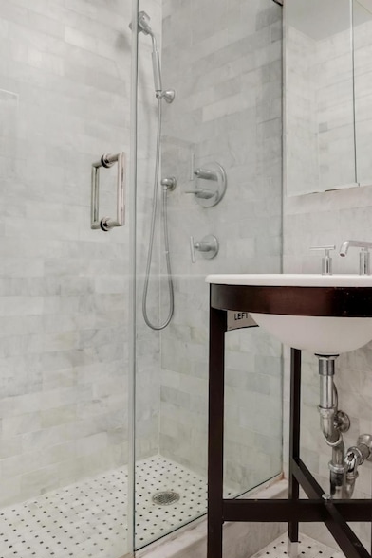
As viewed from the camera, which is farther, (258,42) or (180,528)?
(258,42)

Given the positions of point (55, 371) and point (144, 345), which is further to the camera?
point (55, 371)

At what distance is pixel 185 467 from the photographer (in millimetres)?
1528

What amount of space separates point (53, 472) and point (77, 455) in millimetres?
92

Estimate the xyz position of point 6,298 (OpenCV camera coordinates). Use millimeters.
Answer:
(-605, 65, 1655)

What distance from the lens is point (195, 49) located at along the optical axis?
1533 mm

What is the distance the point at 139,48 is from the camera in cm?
139

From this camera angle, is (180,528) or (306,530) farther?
(306,530)

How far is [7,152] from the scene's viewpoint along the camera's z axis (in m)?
1.63

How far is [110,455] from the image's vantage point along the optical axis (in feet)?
5.40

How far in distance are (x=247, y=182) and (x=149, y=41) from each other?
556 mm

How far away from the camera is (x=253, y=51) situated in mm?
1688

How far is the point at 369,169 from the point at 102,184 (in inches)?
35.0

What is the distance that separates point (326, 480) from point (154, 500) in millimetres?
646

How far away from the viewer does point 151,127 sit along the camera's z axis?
1408 millimetres

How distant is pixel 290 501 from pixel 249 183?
1.02 metres

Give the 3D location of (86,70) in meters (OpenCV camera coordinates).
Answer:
(-0.35, -0.75, 1.71)

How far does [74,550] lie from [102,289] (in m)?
0.78

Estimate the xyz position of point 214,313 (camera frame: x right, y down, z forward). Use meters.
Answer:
(0.08, 0.09, 1.29)

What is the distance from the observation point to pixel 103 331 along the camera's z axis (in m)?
1.70

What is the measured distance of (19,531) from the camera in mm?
1459
